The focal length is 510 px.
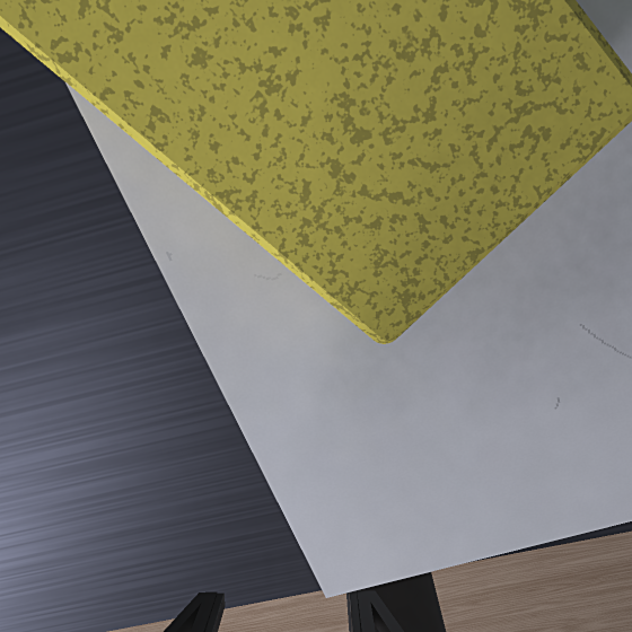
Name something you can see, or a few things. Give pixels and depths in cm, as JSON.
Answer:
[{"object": "sponge", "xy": [350, 123], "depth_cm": 8.9}]

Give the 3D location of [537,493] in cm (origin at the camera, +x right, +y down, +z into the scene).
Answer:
(7.2, 5.8, 16.7)

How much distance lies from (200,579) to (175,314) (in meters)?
0.104

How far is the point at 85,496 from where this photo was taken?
16.8cm

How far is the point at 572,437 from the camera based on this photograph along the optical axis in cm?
15.8

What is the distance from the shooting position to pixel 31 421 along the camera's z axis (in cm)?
15.5

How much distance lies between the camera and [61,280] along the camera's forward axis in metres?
0.137

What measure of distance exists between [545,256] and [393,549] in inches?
4.32

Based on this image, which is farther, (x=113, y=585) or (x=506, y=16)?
(x=113, y=585)

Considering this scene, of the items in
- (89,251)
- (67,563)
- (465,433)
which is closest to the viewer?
(89,251)

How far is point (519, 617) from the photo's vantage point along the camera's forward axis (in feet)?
4.514

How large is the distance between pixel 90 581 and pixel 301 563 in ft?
0.250

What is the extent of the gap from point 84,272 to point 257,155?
0.070 meters

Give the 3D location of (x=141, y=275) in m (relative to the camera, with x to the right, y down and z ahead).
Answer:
(-0.046, -0.011, 0.137)

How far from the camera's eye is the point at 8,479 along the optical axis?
0.164m

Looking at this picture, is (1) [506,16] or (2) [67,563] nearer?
(1) [506,16]

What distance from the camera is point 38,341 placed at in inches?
5.68

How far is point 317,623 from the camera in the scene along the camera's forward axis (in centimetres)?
137.6
